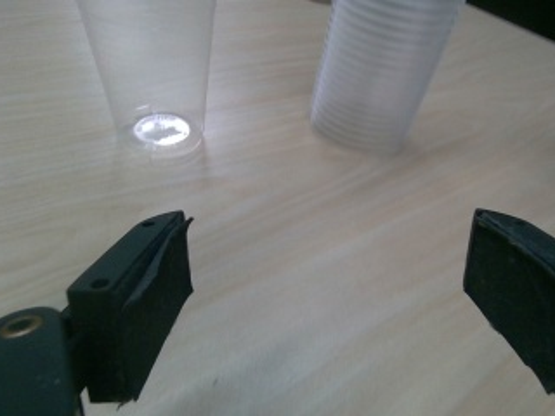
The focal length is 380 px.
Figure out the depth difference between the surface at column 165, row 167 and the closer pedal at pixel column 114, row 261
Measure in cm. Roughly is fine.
Not in view.
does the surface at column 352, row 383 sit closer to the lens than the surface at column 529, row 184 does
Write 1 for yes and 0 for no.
1
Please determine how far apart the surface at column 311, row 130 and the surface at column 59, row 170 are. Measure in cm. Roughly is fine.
15 centimetres.
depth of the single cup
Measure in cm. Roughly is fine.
18 centimetres.
